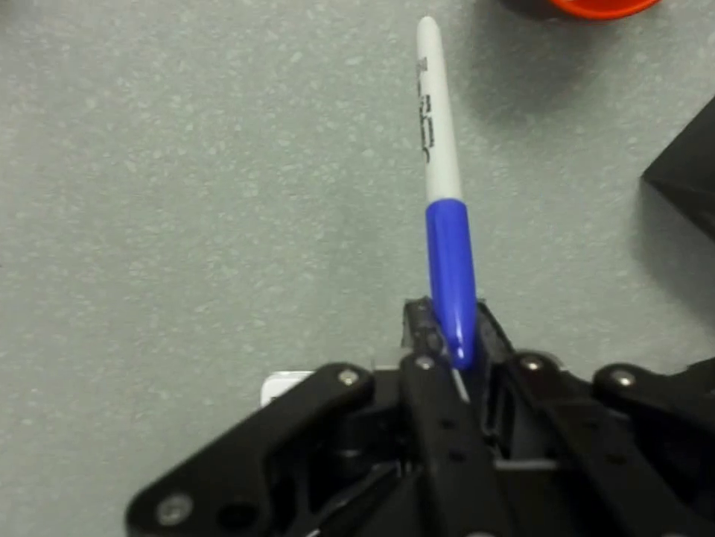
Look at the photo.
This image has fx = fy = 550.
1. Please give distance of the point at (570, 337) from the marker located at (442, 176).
Measured in 3D, the distance from the point at (570, 337) to the marker located at (442, 176) is 11.1 in.
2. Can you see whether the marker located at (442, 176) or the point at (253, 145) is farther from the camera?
In this photo, of the marker located at (442, 176) and the point at (253, 145), the more distant one is the point at (253, 145).
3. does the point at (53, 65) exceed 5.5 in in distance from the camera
yep
